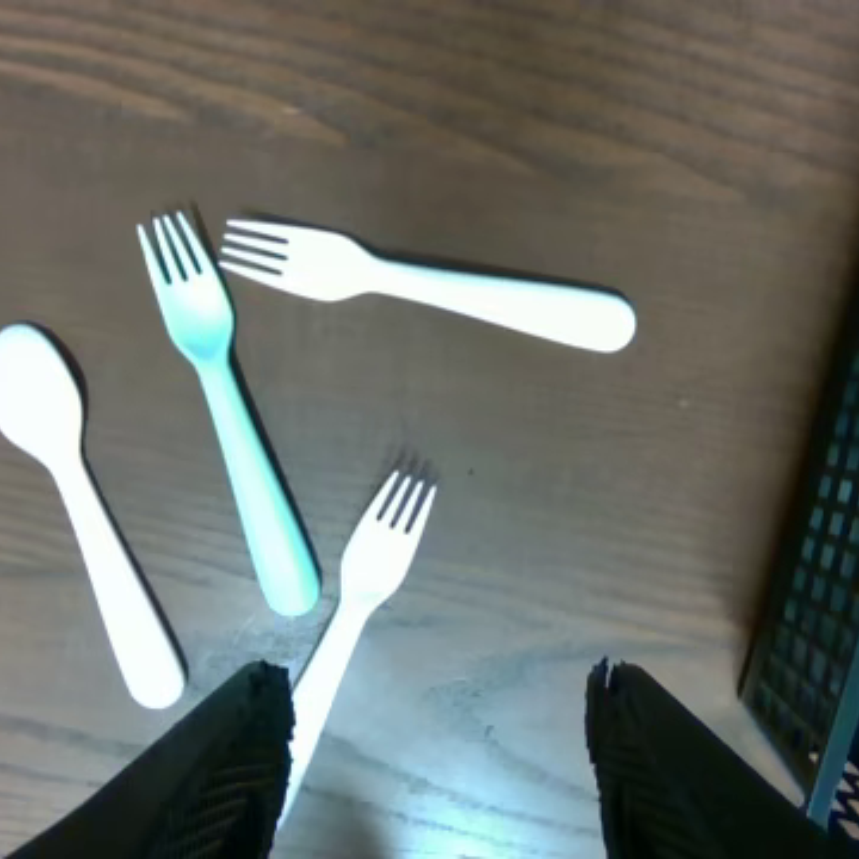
Question: If we cropped this photo down to only its right half, would the handle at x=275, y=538 still be in it?
Answer: no

Question: The handle would vanish from the frame earliest under a pan in which direction, left or right?
Answer: right

